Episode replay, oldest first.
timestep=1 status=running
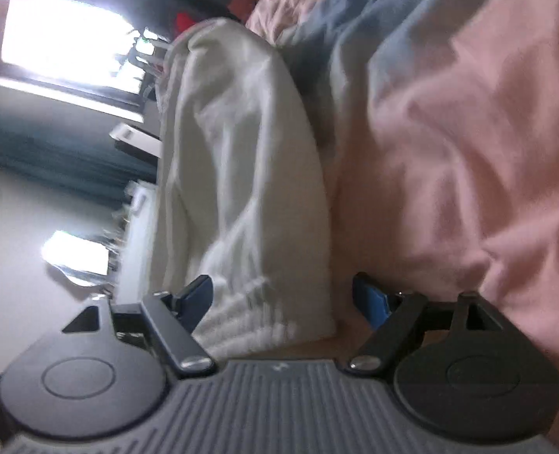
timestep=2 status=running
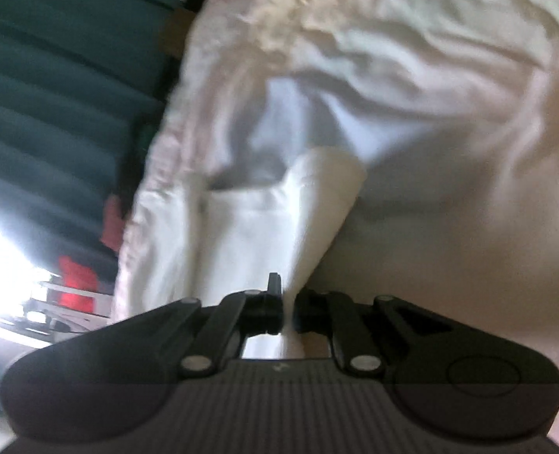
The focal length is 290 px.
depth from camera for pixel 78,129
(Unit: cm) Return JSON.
{"answer_cm": 124.8}
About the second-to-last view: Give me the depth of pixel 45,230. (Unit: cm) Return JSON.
{"answer_cm": 170.1}
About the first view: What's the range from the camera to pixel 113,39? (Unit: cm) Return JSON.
{"answer_cm": 141.6}
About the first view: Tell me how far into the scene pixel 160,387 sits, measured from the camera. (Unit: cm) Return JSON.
{"answer_cm": 4.8}
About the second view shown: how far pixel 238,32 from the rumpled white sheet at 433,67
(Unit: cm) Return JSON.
{"answer_cm": 38.5}
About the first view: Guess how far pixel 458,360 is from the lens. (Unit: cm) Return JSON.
{"answer_cm": 5.2}
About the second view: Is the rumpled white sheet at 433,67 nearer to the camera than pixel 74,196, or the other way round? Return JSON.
{"answer": "rumpled white sheet at 433,67"}
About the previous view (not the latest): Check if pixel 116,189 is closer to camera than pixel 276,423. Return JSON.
{"answer": false}
